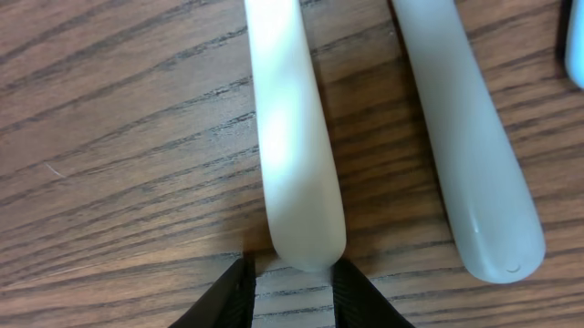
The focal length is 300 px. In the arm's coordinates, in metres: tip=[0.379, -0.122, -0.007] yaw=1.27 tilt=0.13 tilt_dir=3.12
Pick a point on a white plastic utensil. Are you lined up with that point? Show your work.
White plastic utensil: pixel (495, 226)
Going straight down, the gripper lands at: (289, 266)
Error right in the picture ~ 0.057 m
Error up in the picture ~ 0.021 m
Picture right, in the arm's axes = (cos(yaw), sin(yaw)) = (cos(1.27), sin(1.27)) = (0.296, 0.955)
Picture up, in the arm's axes = (-sin(yaw), cos(yaw)) = (-0.955, 0.296)
Move = error right * picture right + error up * picture up = 0.057 * (0.296, 0.955) + 0.021 * (-0.955, 0.296) = (-0.003, 0.061) m
New position = tip + move = (0.379, -0.122) + (-0.003, 0.061) = (0.376, -0.061) m
Length of the move = sqrt((-0.003)**2 + 0.061**2) = 0.061 m
Lined up (within 0.02 m)? 0.061 >= 0.02, so no
